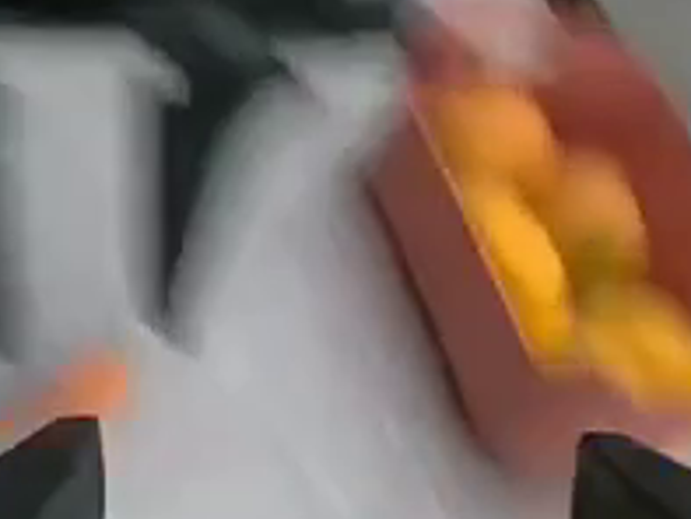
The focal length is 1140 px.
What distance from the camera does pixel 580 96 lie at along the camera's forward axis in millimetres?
564

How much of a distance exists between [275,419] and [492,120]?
178 mm

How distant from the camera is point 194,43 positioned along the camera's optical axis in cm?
28.3

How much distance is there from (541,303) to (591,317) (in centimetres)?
3.8

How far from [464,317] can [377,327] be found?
3.9cm

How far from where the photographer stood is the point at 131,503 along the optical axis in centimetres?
35.3

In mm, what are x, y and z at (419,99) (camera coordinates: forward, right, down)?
(515, 31, -71)

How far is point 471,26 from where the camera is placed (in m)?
0.52

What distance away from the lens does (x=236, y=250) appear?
0.45 meters

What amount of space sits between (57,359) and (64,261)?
0.04 m

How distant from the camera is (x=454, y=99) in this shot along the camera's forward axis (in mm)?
508

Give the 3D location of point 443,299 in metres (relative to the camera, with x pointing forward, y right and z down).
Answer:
(0.460, 0.038, 0.016)

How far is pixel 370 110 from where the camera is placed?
56.2cm

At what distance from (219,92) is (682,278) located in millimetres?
305

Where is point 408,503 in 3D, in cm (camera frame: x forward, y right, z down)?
(42.0, 2.2, 9.0)

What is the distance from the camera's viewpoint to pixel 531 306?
45.9 cm

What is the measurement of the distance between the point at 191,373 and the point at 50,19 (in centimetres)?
16.4

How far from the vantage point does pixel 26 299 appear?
37.6 cm
